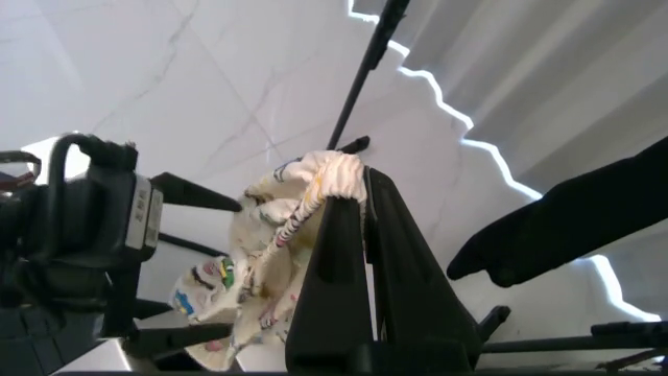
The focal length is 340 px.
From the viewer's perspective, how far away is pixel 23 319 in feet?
1.205

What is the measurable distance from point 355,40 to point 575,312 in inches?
50.69

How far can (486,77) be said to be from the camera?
1189 mm

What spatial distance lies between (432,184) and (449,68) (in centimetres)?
46.2

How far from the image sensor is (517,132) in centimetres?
119.2

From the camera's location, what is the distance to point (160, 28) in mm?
1186

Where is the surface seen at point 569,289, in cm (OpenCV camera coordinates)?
(79.4, 34.1, 112.5)

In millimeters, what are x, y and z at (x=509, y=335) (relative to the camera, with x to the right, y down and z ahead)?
(540, 451, 1025)

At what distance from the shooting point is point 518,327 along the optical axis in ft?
3.418

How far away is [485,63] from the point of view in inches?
45.84

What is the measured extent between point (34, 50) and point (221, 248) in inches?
34.96

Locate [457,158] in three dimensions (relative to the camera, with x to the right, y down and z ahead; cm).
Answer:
(46.9, -11.5, 127.6)

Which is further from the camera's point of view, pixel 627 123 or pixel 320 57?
pixel 320 57

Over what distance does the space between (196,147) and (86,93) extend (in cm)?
38.0

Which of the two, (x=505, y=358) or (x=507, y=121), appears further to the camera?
(x=507, y=121)

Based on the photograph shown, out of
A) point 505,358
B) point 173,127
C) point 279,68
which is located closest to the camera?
point 505,358

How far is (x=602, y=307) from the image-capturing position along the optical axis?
112.6 cm

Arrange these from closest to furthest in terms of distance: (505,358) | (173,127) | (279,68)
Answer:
(505,358), (173,127), (279,68)

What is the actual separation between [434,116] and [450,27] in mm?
322

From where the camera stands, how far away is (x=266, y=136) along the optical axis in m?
1.133

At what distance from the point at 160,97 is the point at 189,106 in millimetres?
93

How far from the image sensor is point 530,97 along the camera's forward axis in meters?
1.097
